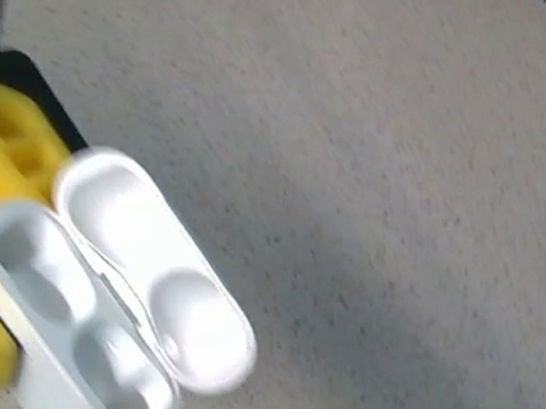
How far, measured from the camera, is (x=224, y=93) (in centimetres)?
53.5

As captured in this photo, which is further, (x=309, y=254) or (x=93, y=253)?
(x=309, y=254)

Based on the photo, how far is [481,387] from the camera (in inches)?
16.35

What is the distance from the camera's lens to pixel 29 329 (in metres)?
0.14

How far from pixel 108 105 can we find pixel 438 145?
259 mm

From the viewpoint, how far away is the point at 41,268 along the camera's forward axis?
0.15 m

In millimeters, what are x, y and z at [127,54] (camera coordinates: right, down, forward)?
(-112, -117, 544)

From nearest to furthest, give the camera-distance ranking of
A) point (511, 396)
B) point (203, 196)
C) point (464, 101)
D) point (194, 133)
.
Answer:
point (511, 396) < point (203, 196) < point (194, 133) < point (464, 101)

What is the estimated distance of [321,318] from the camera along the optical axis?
1.410ft

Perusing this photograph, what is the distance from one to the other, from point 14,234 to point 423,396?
32.2cm

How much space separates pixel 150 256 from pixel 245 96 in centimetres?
40.0

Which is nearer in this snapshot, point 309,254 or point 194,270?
point 194,270

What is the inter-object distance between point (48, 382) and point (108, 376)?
12 millimetres

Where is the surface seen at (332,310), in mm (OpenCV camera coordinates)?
(40, 71, 434)

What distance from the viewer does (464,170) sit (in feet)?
1.72

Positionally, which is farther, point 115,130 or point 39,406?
point 115,130

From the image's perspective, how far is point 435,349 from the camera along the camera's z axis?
42.8 centimetres

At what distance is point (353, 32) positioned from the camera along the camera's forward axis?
1.979 feet

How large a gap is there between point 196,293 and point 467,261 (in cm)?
36.1

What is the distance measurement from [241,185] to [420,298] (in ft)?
0.49

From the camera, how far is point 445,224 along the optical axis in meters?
0.49

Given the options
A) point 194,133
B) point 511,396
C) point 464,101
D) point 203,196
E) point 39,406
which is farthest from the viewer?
point 464,101

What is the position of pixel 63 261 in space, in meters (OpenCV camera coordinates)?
(-0.045, 0.013, 0.148)
